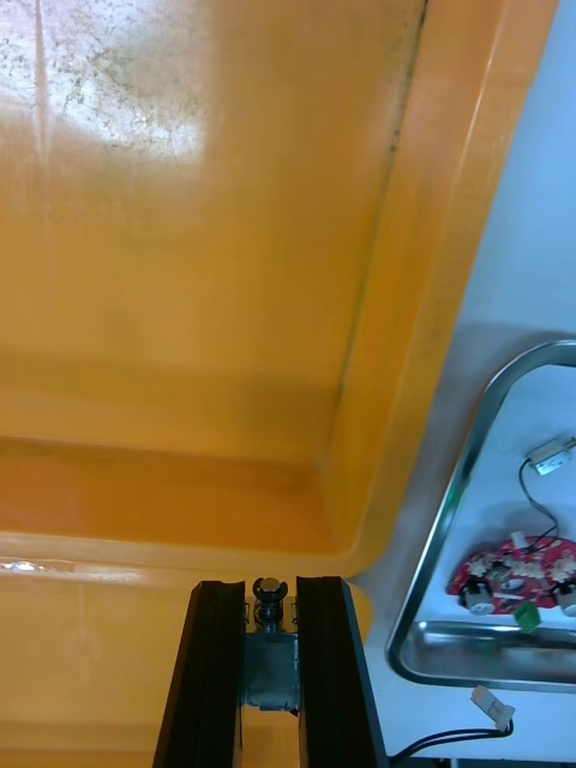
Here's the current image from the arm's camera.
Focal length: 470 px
- To pick up the green terminal block, how wide is it across?
- 1.6 cm.
- Compute the depth of the green terminal block in camera coordinates.
- 32.2 cm.
